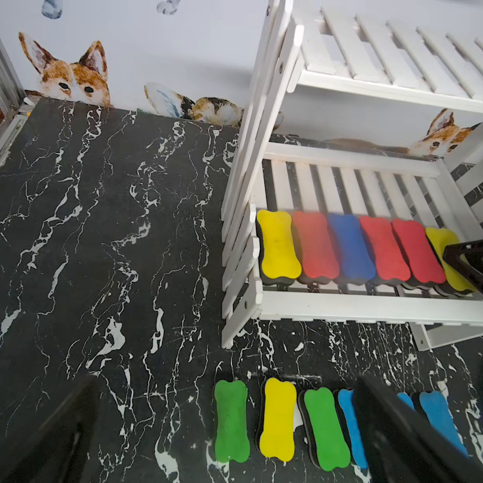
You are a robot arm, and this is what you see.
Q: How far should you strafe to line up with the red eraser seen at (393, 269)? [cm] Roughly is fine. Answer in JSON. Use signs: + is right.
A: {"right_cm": 16}
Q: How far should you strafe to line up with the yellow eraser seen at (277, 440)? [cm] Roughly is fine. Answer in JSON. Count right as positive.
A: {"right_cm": 5}
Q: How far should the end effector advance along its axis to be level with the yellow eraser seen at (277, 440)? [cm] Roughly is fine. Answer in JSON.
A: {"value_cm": 11}
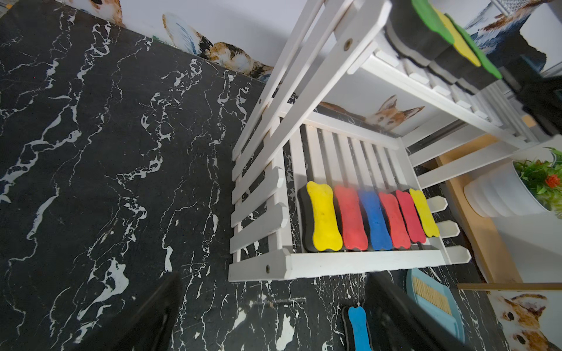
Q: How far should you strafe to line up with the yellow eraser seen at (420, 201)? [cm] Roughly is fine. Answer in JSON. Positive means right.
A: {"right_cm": 23}
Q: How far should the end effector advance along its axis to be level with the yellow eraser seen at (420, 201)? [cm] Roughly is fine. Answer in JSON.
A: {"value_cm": 19}
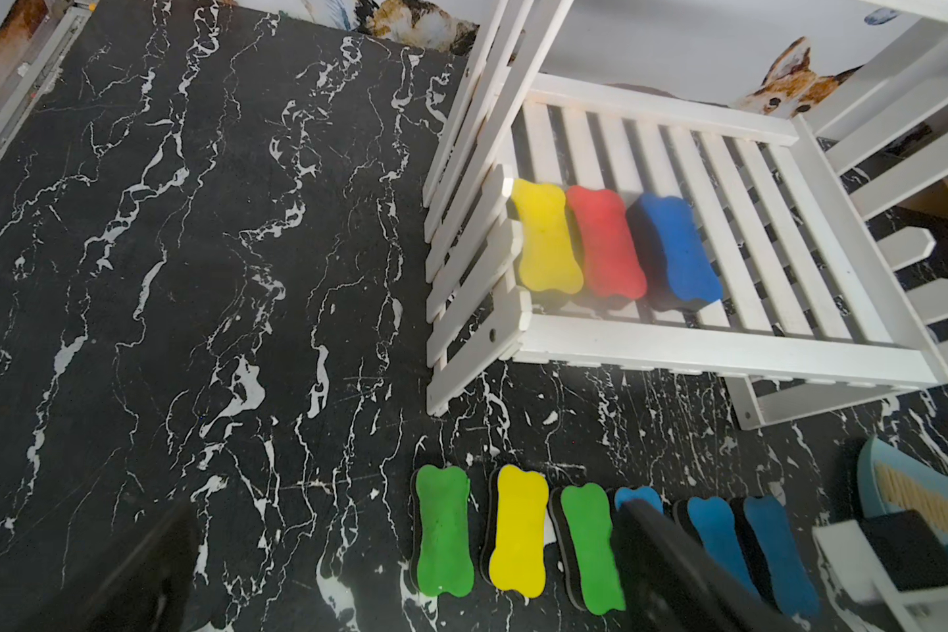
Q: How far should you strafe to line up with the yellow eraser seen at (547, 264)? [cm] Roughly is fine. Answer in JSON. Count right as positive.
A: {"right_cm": 7}
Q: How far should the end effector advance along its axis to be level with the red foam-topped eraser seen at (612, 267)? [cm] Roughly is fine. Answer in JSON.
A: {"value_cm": 16}
